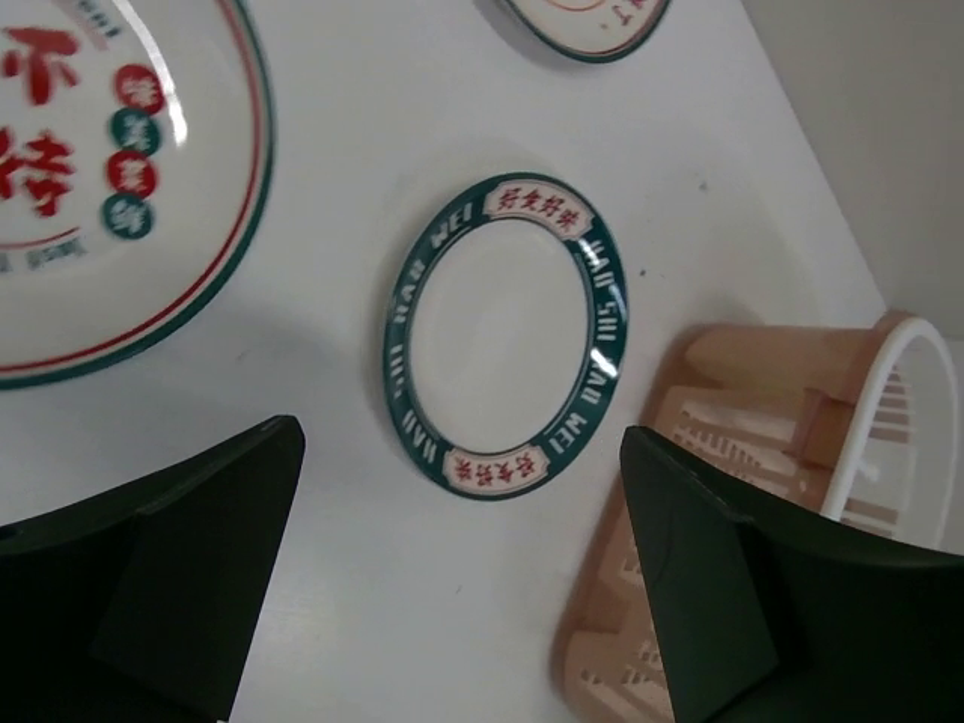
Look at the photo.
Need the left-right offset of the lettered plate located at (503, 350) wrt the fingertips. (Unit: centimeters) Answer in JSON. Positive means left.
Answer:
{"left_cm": -1.8}
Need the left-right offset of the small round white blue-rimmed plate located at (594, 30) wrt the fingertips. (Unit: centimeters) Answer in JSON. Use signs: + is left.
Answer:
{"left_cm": -7.3}
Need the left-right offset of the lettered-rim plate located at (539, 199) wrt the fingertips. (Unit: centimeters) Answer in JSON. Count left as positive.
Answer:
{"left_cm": -3.9}
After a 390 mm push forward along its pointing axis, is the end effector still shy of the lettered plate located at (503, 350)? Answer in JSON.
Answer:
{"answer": false}
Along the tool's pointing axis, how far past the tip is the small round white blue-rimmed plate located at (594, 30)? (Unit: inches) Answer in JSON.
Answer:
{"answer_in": 12.3}
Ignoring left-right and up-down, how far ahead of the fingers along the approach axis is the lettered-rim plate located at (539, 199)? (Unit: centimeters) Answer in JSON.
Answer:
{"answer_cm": 22.1}
